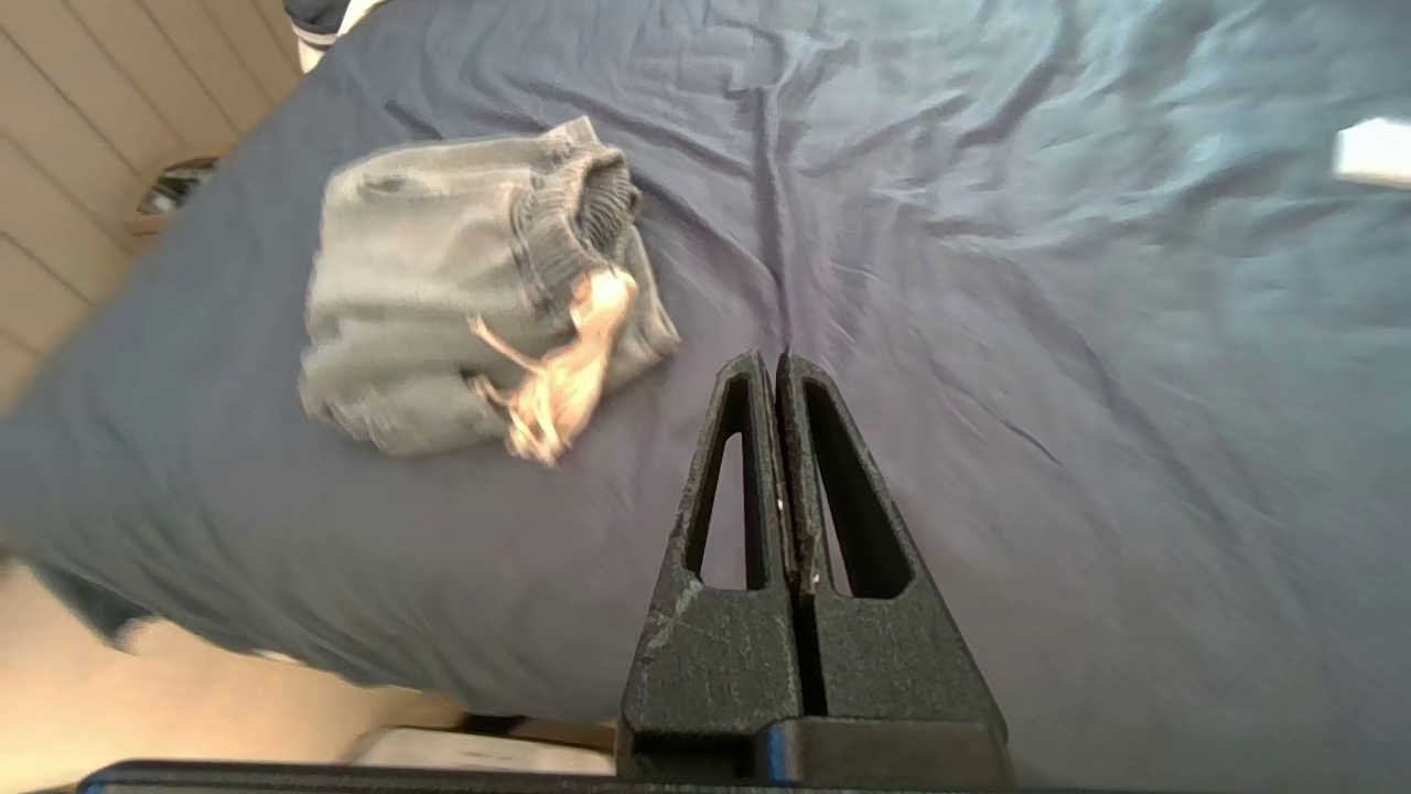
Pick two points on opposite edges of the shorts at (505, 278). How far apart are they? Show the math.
Real size ~ 24.5 cm
Edge pixels: (307, 324), (642, 248)
Size in the image = sqrt((642 - 307)**2 + (324 - 248)**2) = 344 px
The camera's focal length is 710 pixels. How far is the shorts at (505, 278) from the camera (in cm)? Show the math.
Distance = focal length * real size / size in the image = 710 * 24.5 / 344 = 50.6 cm
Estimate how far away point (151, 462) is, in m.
0.543
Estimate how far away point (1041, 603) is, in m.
0.398
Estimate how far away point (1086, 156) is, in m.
0.585
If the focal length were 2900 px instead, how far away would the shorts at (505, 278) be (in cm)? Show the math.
Distance = focal length * real size / size in the image = 2900 * 24.5 / 344 = 206.5 cm
